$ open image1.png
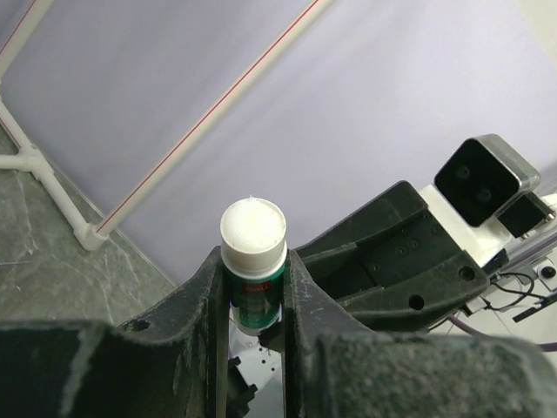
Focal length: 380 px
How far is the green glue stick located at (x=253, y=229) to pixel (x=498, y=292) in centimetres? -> 77.4 centimetres.
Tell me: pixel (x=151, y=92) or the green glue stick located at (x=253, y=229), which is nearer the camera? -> The green glue stick located at (x=253, y=229).
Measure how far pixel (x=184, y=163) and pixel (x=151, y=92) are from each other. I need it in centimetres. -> 15.4 centimetres.
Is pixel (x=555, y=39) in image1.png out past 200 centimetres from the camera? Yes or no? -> No.
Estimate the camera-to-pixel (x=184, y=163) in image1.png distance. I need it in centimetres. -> 80.0 centimetres.
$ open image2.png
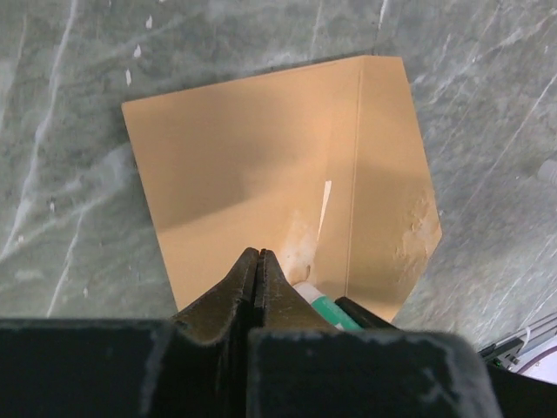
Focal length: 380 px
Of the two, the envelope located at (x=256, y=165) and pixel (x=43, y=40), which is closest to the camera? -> Pixel (x=43, y=40).
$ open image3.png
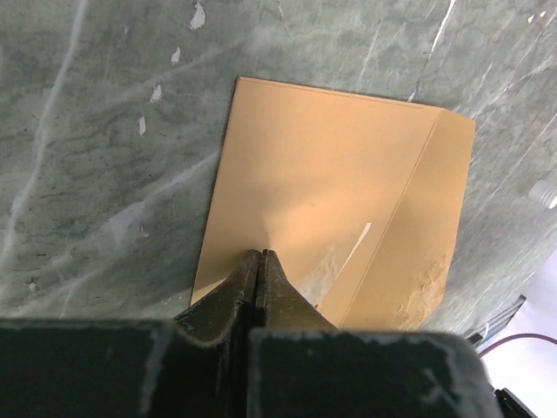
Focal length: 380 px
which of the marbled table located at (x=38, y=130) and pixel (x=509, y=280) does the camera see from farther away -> Pixel (x=509, y=280).
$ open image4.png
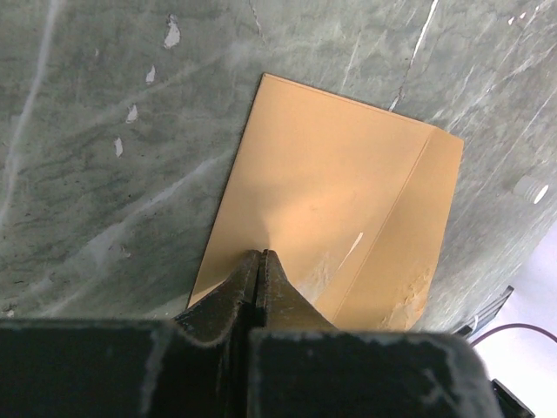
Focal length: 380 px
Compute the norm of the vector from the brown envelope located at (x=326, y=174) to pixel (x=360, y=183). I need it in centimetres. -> 2.6 centimetres.
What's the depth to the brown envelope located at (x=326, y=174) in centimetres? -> 15.2 centimetres.
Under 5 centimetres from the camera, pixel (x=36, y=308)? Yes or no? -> No.
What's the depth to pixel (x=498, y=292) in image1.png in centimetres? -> 72.3 centimetres.
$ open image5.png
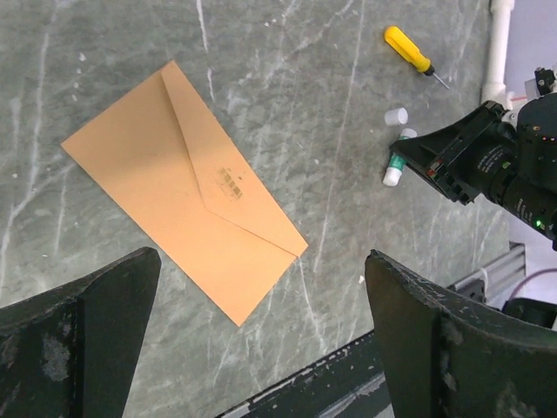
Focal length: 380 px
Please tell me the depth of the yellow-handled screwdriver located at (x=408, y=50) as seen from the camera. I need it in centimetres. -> 47.6 centimetres.
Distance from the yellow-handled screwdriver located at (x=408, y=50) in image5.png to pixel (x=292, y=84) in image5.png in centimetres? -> 19.0 centimetres.
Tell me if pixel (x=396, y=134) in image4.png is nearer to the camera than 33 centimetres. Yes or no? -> Yes.
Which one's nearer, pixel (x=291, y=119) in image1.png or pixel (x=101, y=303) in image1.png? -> Pixel (x=101, y=303) in image1.png.
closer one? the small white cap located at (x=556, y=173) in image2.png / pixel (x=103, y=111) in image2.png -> Pixel (x=103, y=111) in image2.png.
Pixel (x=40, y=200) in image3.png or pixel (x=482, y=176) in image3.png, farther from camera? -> Pixel (x=482, y=176) in image3.png.
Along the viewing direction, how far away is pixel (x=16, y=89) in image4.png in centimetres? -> 7.5 centimetres.
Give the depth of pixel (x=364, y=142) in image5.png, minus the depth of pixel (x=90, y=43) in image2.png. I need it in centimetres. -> 33.5 centimetres.
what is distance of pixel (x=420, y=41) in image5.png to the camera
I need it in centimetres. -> 51.4 centimetres.
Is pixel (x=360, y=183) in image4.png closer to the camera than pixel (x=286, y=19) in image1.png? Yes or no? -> Yes.
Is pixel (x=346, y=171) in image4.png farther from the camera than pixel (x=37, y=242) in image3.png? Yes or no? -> Yes.
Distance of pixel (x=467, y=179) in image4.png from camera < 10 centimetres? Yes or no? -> No.
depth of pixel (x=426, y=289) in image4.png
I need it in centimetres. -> 21.4 centimetres.
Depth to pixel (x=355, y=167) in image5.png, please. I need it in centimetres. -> 44.8 centimetres.
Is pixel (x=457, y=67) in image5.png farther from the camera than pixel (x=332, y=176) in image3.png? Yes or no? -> Yes.
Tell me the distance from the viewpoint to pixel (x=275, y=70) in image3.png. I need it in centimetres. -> 11.2 centimetres.
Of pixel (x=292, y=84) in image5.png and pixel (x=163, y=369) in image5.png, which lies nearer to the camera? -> Pixel (x=163, y=369) in image5.png.
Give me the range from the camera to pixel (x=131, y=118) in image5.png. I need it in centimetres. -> 28.9 centimetres.
